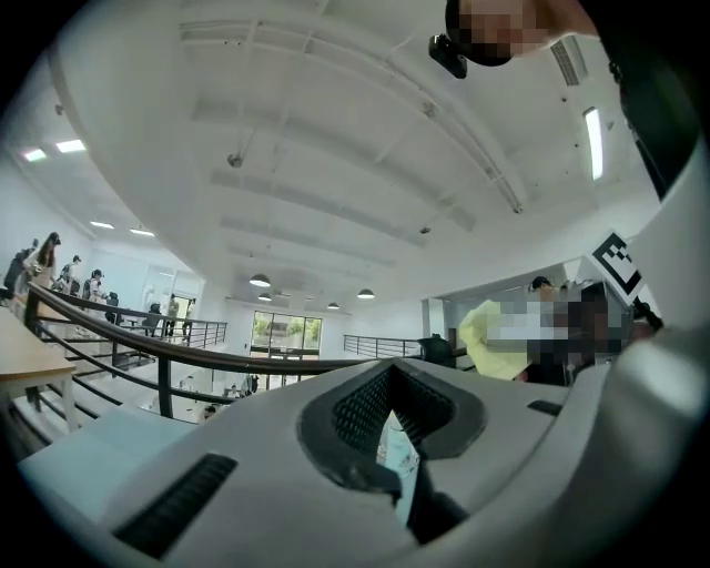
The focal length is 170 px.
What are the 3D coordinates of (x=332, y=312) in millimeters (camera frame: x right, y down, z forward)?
(-798, 1526, 6983)

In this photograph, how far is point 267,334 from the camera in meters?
6.065

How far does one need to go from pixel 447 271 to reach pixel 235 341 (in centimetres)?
756.7

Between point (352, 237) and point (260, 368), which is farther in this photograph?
point (352, 237)

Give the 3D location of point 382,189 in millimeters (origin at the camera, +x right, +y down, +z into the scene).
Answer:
(606, -1698, 2966)

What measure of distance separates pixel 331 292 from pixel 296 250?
2903 mm

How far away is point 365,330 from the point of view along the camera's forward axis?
621.7 cm

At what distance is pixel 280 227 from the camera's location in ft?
13.372

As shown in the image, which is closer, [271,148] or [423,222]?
[271,148]

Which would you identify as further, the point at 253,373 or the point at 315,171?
the point at 315,171

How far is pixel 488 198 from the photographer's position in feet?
8.410

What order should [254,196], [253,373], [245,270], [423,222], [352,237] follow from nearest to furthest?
[253,373], [254,196], [423,222], [352,237], [245,270]

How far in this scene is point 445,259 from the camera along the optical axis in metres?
4.120

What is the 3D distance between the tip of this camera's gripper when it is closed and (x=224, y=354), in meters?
0.864

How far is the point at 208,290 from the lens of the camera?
13.197 ft

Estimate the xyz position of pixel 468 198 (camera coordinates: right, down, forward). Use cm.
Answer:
(236.2, -158.1, 273.4)

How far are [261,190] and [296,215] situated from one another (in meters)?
0.999

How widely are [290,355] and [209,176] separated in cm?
631.3

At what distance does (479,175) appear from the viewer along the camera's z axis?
216.5cm

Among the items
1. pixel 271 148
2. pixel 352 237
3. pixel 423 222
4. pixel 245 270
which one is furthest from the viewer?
pixel 245 270

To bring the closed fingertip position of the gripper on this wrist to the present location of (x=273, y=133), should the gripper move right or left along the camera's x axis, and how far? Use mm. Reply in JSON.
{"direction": "left", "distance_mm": 1075}

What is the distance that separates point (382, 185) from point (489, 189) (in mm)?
2080

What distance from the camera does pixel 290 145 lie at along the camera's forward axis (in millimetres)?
2087

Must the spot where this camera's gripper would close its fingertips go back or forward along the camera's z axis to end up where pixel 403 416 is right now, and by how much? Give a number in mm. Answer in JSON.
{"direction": "back", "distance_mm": 33}

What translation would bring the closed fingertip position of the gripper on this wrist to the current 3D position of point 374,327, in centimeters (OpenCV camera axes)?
(87.7, 187.3, 593.9)

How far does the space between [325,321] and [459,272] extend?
17.333 feet

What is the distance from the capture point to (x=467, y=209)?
3.023m
